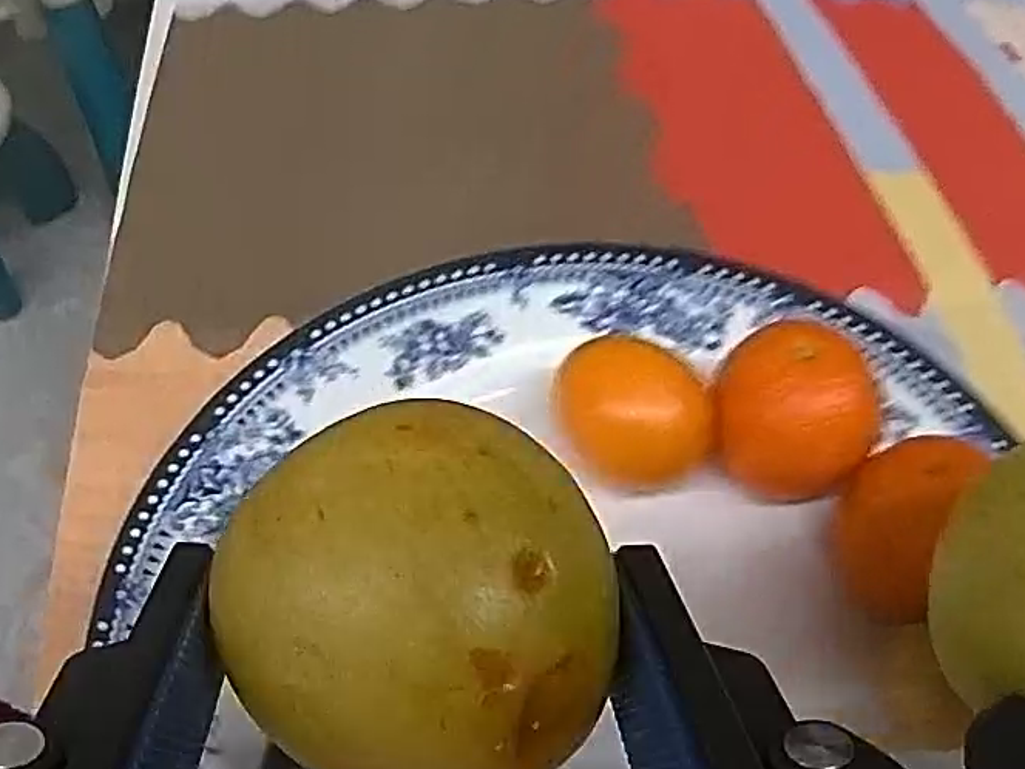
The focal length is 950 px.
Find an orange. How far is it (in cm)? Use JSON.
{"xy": [633, 408], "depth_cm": 18.9}
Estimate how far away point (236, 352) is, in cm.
23.3
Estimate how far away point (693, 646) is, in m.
0.092
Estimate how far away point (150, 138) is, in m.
0.296
